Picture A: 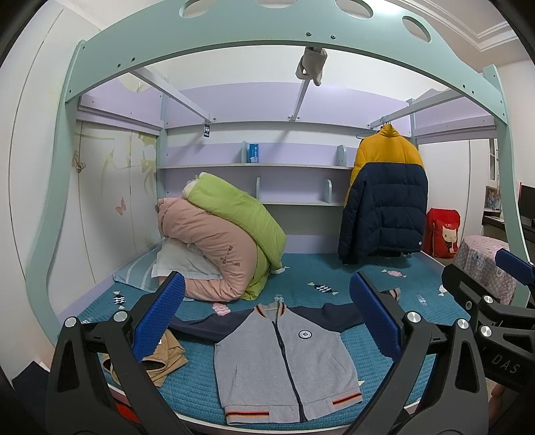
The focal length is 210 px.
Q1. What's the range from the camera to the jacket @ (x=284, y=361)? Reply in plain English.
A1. About 555 millimeters.

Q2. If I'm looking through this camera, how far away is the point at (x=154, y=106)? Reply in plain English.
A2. It's roughly 1072 millimeters from the lens.

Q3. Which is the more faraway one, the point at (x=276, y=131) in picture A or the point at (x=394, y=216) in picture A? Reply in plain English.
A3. My answer is the point at (x=276, y=131) in picture A.

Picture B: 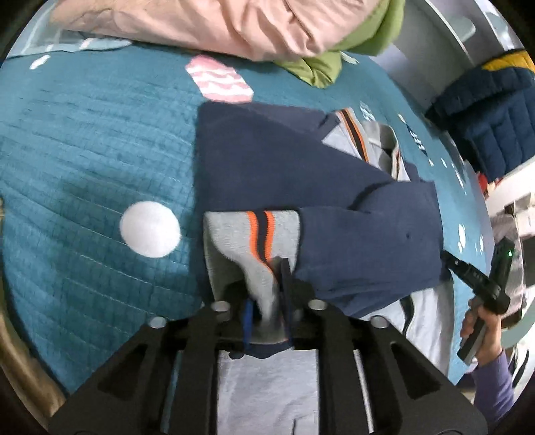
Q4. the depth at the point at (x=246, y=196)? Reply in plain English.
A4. Approximately 150 millimeters.

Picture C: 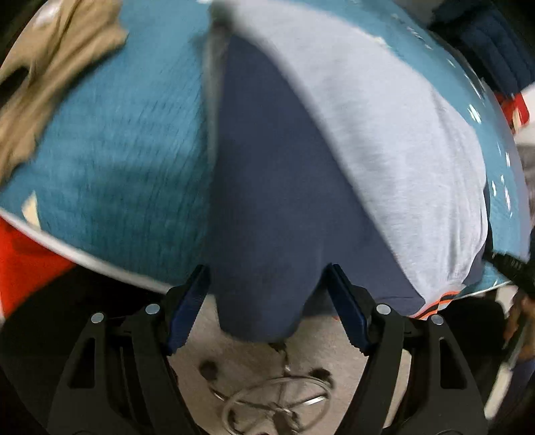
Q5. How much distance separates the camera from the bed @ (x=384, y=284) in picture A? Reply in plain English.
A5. Estimated at 936 millimeters.

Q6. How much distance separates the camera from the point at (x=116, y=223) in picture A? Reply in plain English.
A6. That's 877 millimeters.

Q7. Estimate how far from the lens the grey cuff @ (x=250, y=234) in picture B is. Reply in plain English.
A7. The camera is 112 millimeters from the grey cuff @ (x=250, y=234) in picture B.

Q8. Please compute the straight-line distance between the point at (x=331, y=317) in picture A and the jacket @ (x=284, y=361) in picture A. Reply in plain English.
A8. Around 300 millimeters, point to point.

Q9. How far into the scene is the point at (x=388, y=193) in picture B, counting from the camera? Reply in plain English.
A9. Estimated at 205 millimeters.

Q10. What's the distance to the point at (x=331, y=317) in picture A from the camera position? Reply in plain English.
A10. Looks like 758 millimeters.

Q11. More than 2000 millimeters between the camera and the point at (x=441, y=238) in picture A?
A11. No

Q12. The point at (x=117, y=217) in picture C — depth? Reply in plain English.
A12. Estimated at 104 millimeters.

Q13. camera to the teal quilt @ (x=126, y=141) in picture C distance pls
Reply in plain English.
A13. Roughly 110 millimeters from the viewpoint.

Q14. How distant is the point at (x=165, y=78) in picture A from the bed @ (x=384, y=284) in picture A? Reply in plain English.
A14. approx 2030 millimeters

